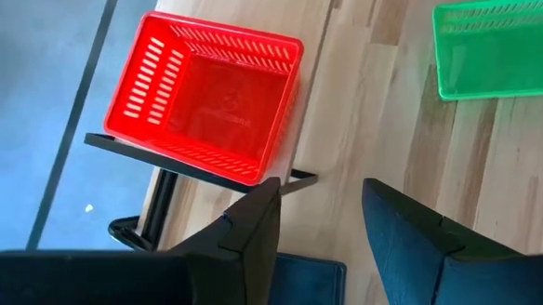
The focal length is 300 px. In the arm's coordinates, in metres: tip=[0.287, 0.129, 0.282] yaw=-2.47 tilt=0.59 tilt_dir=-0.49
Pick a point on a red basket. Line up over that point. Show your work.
Red basket: pixel (205, 96)
Going straight down, the gripper lands at: (368, 196)
Offset right in the image ≈ -0.146 m
Offset up in the image ≈ 0.098 m
Image right, in the arm's axes = (cos(yaw), sin(yaw)) = (cos(-2.47), sin(-2.47)) = (-0.783, -0.622)
Image up, in the arm's axes = (-sin(yaw), cos(yaw)) = (0.622, -0.783)
Move = offset right × image right + offset up × image up = -0.146 × (-0.783, -0.622) + 0.098 × (0.622, -0.783) = (0.175, 0.014) m
Target = tip + move = (0.287, 0.129) + (0.175, 0.014) = (0.462, 0.143) m
Length of the move = √(0.175² + 0.014²) = 0.176 m
Lined up already (within 0.02 m)? 0.176 ≥ 0.02, so no
